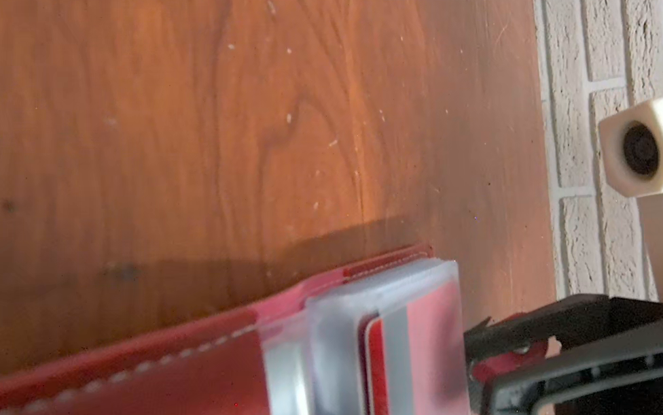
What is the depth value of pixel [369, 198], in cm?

14

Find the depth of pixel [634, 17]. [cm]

48

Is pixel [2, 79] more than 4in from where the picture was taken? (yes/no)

No.

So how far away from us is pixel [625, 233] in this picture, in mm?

497

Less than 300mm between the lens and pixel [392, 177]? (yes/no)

Yes.

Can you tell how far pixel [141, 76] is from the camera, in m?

0.08

